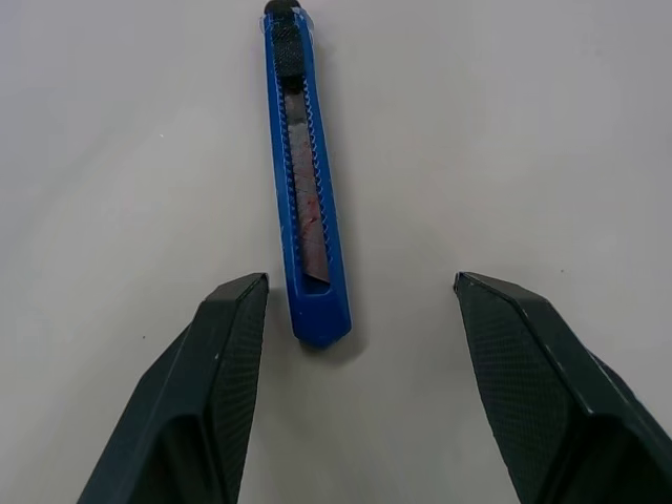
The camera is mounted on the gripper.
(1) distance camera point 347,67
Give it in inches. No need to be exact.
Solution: ~5 inches
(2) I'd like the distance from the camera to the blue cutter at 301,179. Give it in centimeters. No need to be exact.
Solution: ~11 centimeters
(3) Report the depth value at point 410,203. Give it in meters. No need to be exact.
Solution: ~0.11 meters
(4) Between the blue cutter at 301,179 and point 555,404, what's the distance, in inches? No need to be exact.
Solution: ~3 inches
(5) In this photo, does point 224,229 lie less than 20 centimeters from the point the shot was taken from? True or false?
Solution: true
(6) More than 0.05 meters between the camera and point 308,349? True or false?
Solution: true
